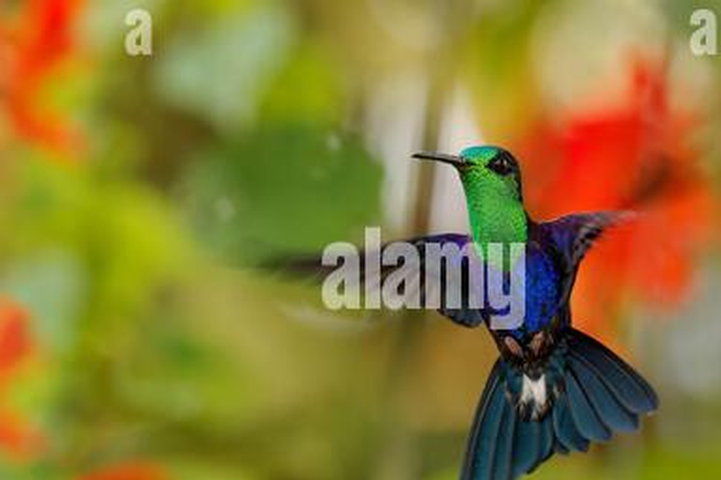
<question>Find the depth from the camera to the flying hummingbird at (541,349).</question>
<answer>17.0 inches</answer>
